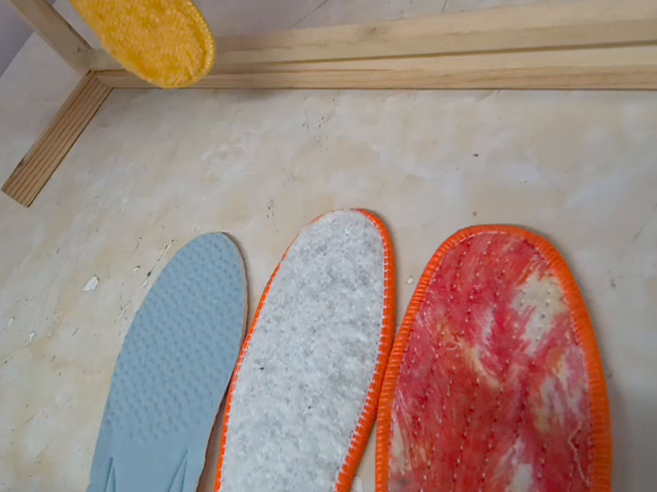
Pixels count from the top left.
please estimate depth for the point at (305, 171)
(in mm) around 291 millimeters
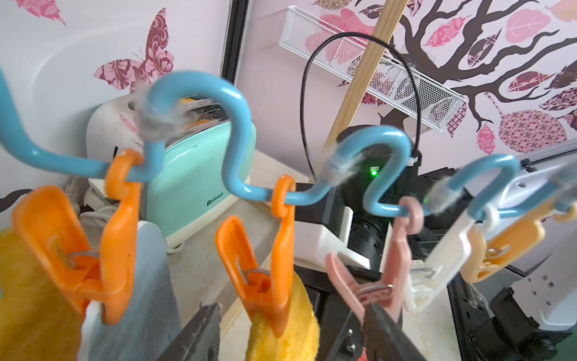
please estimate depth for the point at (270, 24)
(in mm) around 657 millimeters
